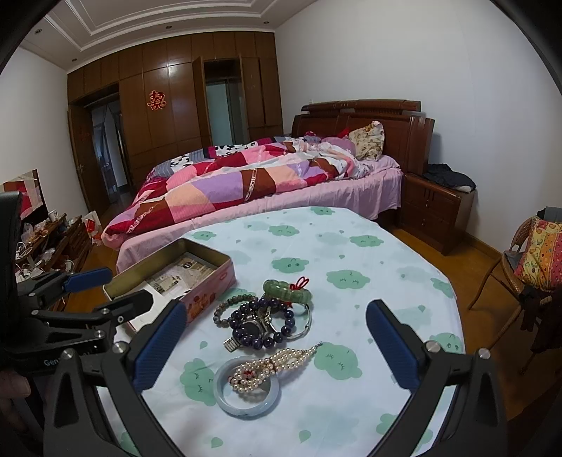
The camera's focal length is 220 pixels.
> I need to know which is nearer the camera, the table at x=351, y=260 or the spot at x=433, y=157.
The table at x=351, y=260
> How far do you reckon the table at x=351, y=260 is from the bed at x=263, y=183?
About 84.6 cm
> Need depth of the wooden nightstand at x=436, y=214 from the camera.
About 119.8 cm
